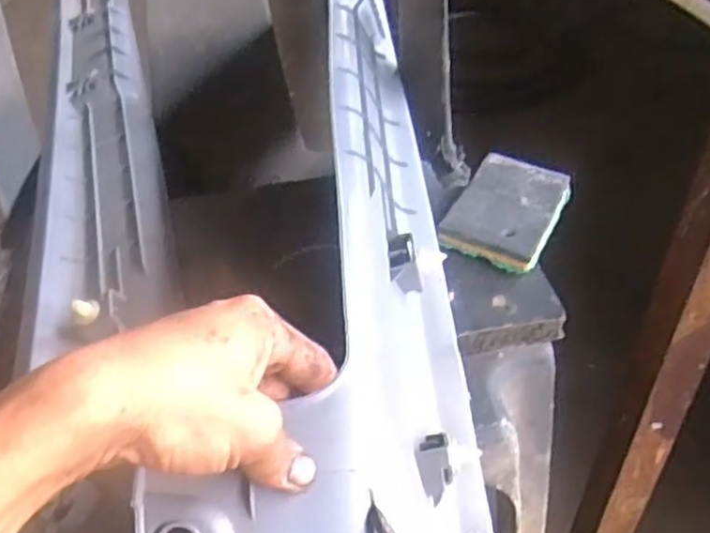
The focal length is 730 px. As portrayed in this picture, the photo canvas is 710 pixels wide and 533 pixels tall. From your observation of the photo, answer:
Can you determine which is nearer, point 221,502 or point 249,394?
point 249,394

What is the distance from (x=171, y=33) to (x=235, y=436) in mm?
441

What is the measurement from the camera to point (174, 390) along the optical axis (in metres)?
0.26

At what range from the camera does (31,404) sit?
23.1cm

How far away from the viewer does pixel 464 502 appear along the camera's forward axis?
397 millimetres

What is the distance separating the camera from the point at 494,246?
0.50 metres

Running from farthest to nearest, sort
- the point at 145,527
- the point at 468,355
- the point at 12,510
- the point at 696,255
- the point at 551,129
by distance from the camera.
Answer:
the point at 551,129
the point at 696,255
the point at 468,355
the point at 145,527
the point at 12,510

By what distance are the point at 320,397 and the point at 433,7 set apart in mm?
374

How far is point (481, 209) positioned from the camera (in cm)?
52.1

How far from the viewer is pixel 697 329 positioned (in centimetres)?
54.6

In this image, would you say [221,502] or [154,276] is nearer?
[221,502]

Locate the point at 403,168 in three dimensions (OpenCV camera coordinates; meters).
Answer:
(0.035, -0.071, 0.534)

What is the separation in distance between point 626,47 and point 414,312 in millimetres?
1227

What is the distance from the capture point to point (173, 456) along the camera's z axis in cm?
25.7

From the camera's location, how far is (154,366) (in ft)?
0.84

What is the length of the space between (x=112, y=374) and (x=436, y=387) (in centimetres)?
21.5

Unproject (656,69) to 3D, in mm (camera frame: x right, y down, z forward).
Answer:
(570, -372, 1418)

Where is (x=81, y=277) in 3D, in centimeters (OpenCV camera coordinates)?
(-18.7, 0.7, 49.3)

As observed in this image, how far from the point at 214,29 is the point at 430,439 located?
402 millimetres

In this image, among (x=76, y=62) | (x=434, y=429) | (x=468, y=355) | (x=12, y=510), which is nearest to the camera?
(x=12, y=510)

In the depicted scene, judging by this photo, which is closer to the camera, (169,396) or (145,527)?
(169,396)

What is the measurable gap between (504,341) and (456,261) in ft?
0.21

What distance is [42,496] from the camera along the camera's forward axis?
0.787 ft
